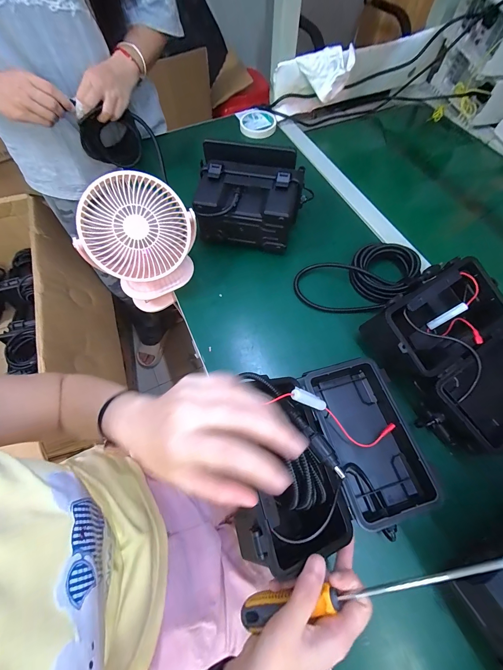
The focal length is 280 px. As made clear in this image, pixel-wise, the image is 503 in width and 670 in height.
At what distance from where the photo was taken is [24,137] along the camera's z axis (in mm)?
582

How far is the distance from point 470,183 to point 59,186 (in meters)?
1.086

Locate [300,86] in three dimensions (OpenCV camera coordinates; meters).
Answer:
(0.117, -0.588, 0.651)

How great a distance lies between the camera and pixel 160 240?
405mm

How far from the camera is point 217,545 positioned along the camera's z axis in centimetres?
42.5

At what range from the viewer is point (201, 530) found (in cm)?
42.1

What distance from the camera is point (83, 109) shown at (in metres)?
0.505

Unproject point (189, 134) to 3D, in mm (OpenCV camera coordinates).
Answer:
(-157, -508, 696)

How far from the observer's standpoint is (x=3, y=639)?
6.38 inches

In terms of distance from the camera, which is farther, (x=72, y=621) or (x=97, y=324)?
(x=97, y=324)

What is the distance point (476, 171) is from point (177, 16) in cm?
81.8

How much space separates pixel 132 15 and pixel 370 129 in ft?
2.069

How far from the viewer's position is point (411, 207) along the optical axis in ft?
2.826

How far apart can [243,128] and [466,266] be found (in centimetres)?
61.6

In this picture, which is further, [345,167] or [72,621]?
[345,167]

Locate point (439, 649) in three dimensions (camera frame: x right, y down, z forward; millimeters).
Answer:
(200, 335, 293)

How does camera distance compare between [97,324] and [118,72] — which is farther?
[97,324]

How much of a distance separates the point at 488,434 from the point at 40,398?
0.538m

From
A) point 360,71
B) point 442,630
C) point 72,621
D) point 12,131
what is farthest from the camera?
point 360,71

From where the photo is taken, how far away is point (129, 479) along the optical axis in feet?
1.306

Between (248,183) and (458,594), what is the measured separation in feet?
1.908

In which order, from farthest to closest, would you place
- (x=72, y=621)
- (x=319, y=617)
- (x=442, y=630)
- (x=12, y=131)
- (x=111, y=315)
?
1. (x=111, y=315)
2. (x=12, y=131)
3. (x=442, y=630)
4. (x=319, y=617)
5. (x=72, y=621)

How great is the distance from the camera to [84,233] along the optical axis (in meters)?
0.383
